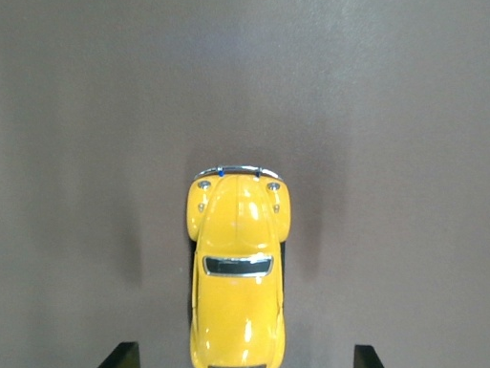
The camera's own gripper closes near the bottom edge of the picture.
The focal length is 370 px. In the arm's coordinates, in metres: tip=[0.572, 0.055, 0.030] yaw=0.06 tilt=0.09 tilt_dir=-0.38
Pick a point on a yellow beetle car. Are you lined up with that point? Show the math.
Yellow beetle car: pixel (239, 206)
Going straight down, the gripper lands at: (250, 353)
Offset right in the image ≈ -0.003 m
Offset up in the image ≈ 0.065 m
Image right, in the arm's axes = (cos(yaw), sin(yaw)) = (cos(0.06), sin(0.06)) = (0.998, 0.060)
Image up, in the arm's axes = (-sin(yaw), cos(yaw)) = (-0.060, 0.998)
Move = offset right · image right + offset up · image up = -0.003 · (0.998, 0.060) + 0.065 · (-0.060, 0.998) = (-0.007, 0.065) m
Goal = tip + move = (0.572, 0.055) + (-0.007, 0.065) = (0.565, 0.120) m
Distance to move = √((-0.007)² + 0.065²) = 0.065 m
Lined up (within 0.02 m)? 0.065 ≥ 0.02, so no
